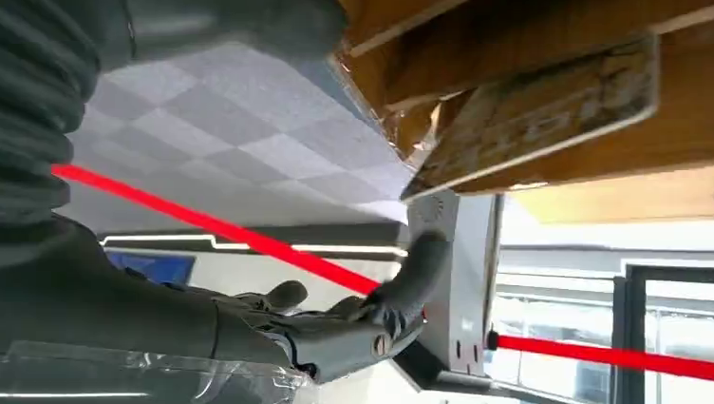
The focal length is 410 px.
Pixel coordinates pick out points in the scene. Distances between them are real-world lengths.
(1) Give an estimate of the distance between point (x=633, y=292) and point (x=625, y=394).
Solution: 0.73m.
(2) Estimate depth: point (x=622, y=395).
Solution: 2.74m.
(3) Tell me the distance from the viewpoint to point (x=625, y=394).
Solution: 2.74m.
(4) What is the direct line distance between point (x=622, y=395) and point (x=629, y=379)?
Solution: 0.12m.
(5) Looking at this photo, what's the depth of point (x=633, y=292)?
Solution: 3.02m.
